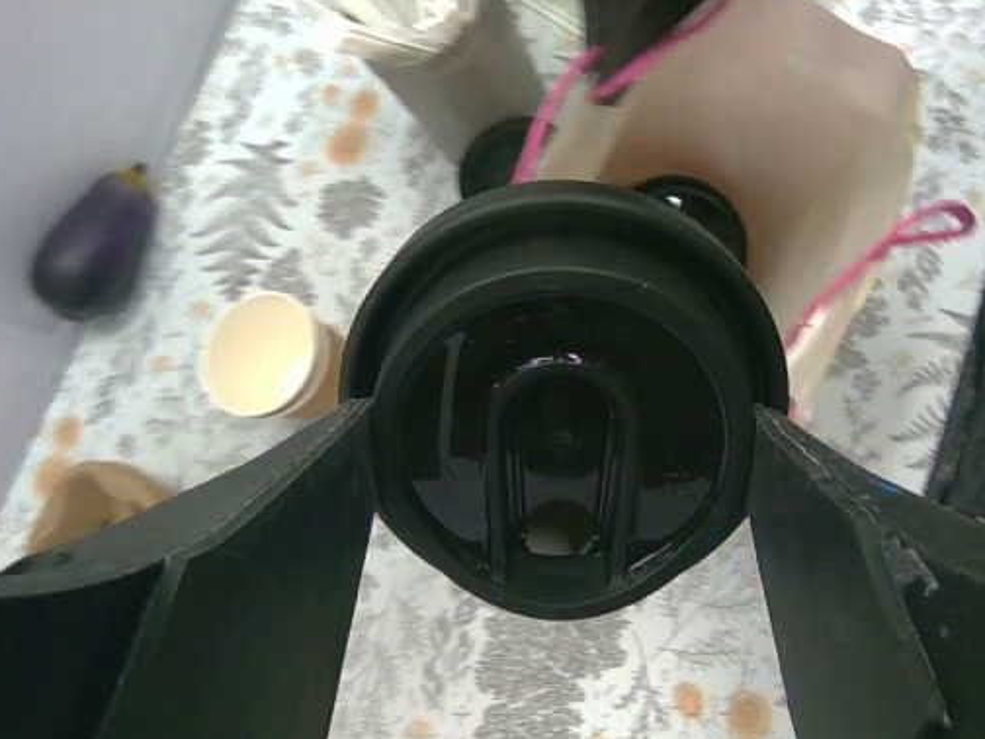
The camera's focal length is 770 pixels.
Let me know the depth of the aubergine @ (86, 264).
Estimated at 25 inches.
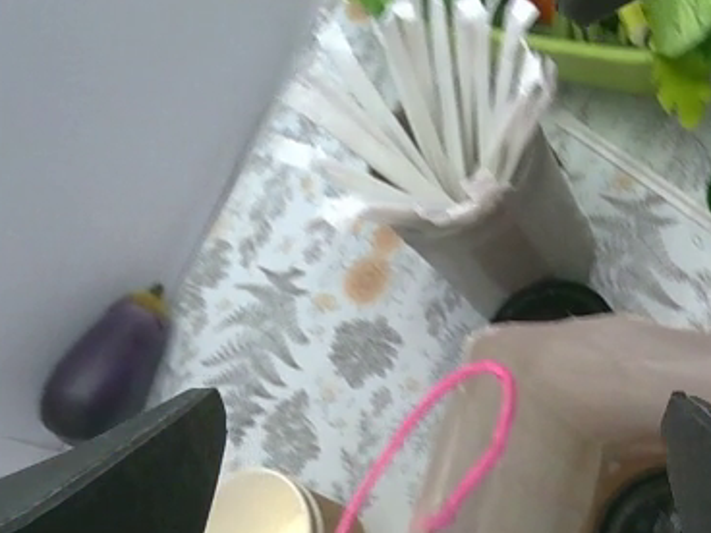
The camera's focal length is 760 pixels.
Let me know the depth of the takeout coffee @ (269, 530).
Estimated at 18 inches.
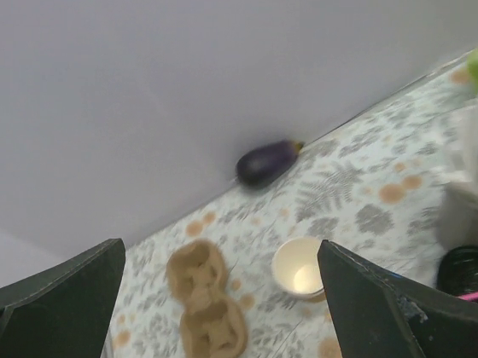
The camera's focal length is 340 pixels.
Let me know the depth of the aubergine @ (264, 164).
Estimated at 26 inches.
